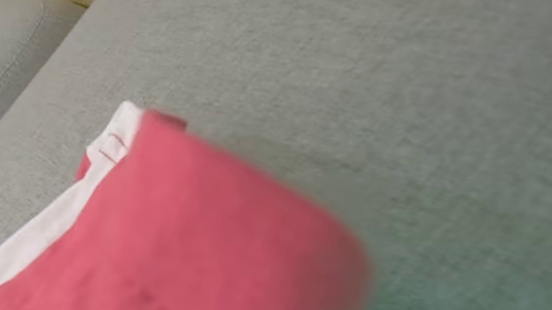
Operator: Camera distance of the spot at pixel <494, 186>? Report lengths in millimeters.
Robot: 124mm
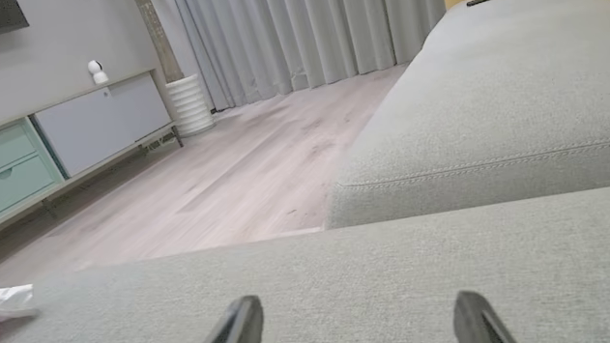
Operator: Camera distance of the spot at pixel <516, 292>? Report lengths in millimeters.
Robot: 213mm
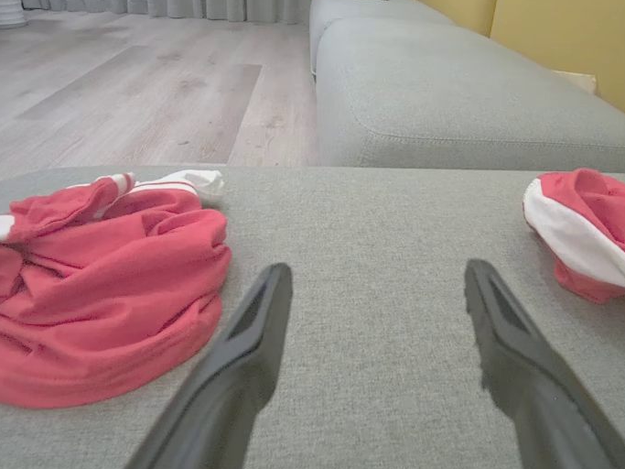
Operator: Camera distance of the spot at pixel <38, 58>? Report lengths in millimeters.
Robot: 2288mm
